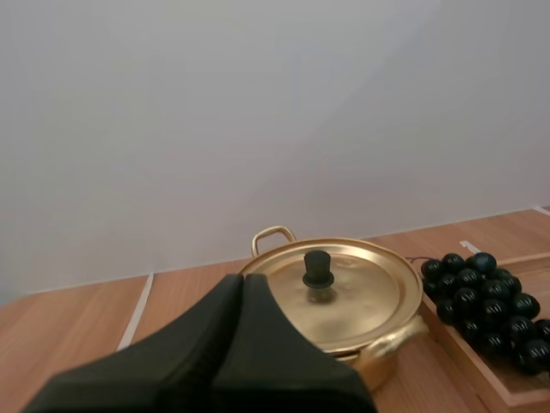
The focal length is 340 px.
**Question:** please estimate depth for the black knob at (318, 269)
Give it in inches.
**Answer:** Around 11.2 in

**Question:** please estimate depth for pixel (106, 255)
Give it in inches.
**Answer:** Around 19.0 in

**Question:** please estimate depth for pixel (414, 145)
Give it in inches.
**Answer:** Around 18.6 in

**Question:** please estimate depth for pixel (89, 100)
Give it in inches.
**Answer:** Around 15.8 in

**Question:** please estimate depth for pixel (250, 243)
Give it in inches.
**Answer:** Around 19.8 in

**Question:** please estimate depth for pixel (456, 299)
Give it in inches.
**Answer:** Around 11.4 in

